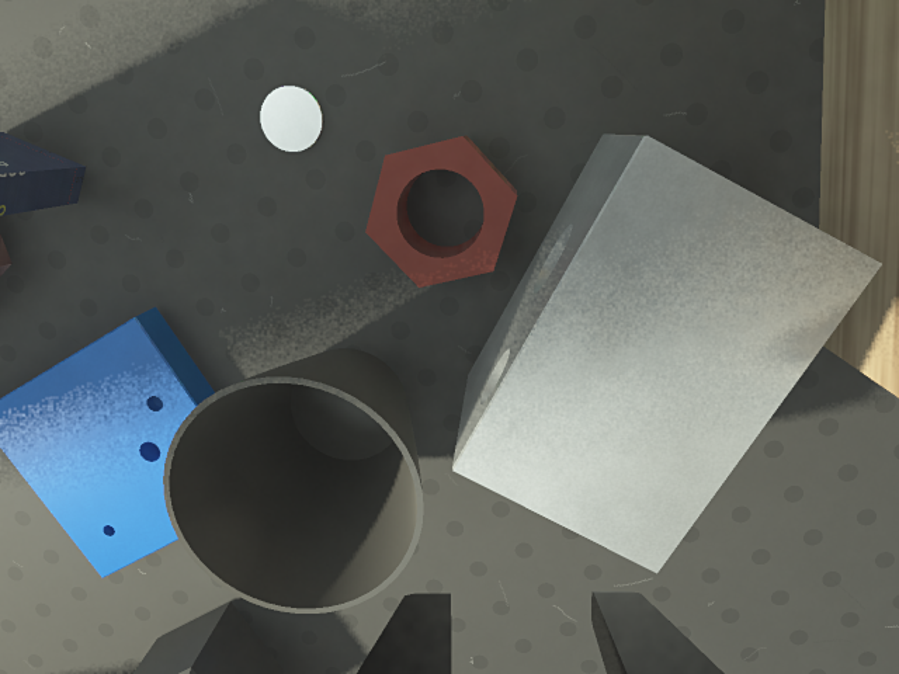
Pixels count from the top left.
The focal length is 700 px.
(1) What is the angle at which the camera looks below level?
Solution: Approximately 73 degrees
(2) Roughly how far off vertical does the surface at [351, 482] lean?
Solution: Approximately 12 degrees
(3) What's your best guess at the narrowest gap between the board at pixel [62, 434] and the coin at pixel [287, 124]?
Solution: Approximately 69 mm
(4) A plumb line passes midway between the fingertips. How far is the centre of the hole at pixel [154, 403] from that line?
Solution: Approximately 119 mm
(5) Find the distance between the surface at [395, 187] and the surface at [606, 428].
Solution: Approximately 89 mm
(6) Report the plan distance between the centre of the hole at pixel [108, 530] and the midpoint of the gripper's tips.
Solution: Approximately 155 mm
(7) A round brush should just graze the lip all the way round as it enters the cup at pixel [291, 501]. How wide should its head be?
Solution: Approximately 64 mm
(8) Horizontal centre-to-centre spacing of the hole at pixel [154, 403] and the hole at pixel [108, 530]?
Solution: Approximately 54 mm
